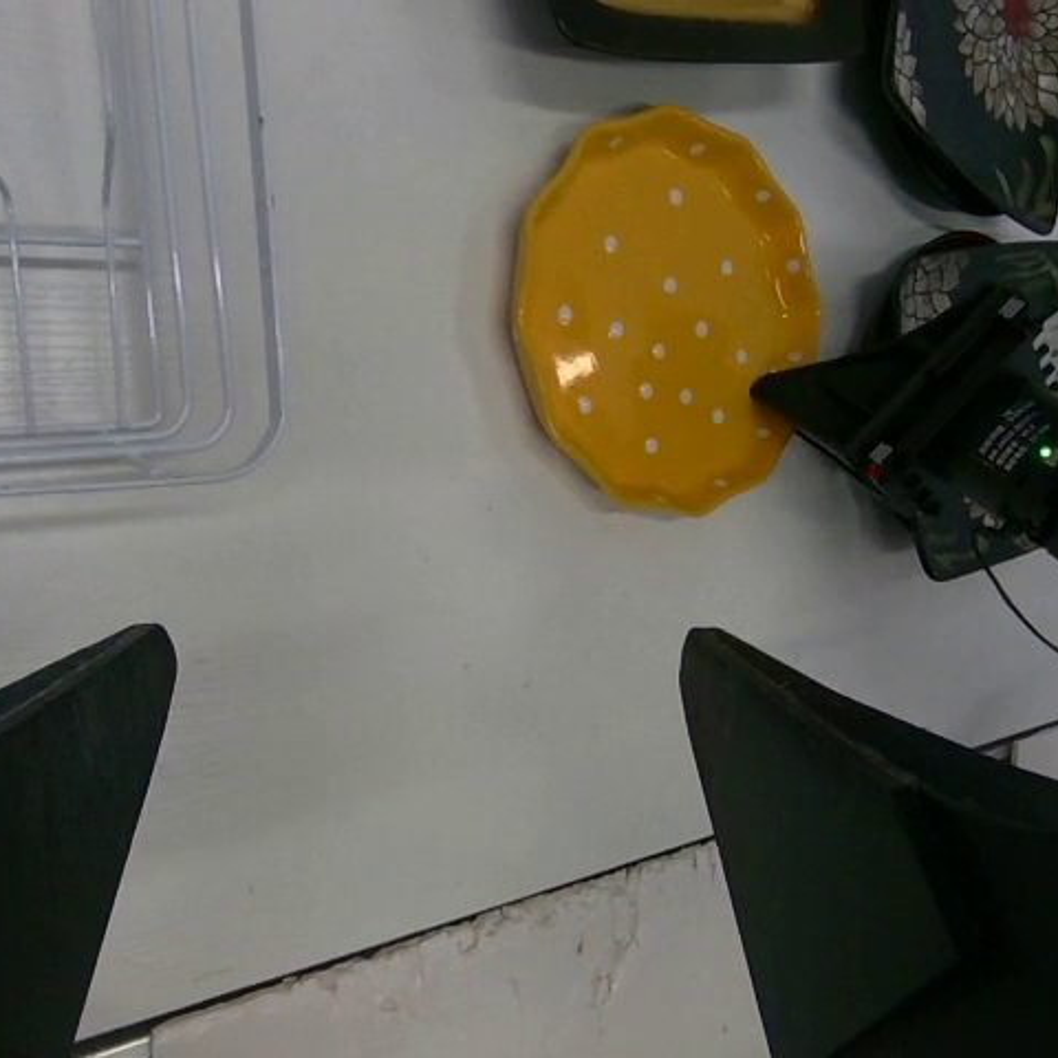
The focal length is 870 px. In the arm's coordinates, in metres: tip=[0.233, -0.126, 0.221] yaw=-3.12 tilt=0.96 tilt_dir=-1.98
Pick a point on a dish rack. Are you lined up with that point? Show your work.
Dish rack: pixel (18, 292)
Where the gripper would land if it went straight down: (164, 562)
Offset right in the image ≈ -0.049 m
Offset up in the image ≈ 0.095 m
Image right, in the arm's axes = (cos(yaw), sin(yaw)) = (cos(-3.12), sin(-3.12)) = (-1.000, -0.022)
Image up, in the arm's axes = (-sin(yaw), cos(yaw)) = (0.022, -1.000)
Move = offset right · image right + offset up · image up = -0.049 · (-1.000, -0.022) + 0.095 · (0.022, -1.000) = (0.051, -0.094) m
New position = tip + move = (0.233, -0.126) + (0.051, -0.094) = (0.284, -0.220) m
Distance to move = √(0.051² + (-0.094)²) = 0.107 m
Lined up (within 0.02 m)? 0.107 ≥ 0.02, so no
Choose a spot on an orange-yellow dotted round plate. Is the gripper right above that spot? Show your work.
Orange-yellow dotted round plate: pixel (666, 285)
Where the gripper would land if it went straight down: (164, 562)
Offset right in the image ≈ 0.240 m
Offset up in the image ≈ 0.131 m
Image right, in the arm's axes = (cos(yaw), sin(yaw)) = (cos(-3.12), sin(-3.12)) = (-1.000, -0.022)
Image up, in the arm's axes = (-sin(yaw), cos(yaw)) = (0.022, -1.000)
Move = offset right · image right + offset up · image up = 0.240 · (-1.000, -0.022) + 0.131 · (0.022, -1.000) = (-0.237, -0.136) m
New position = tip + move = (0.233, -0.126) + (-0.237, -0.136) = (-0.004, -0.262) m
Distance to move = √((-0.237)² + (-0.136)²) = 0.273 m
Lined up (within 0.02 m)? 0.273 ≥ 0.02, so no
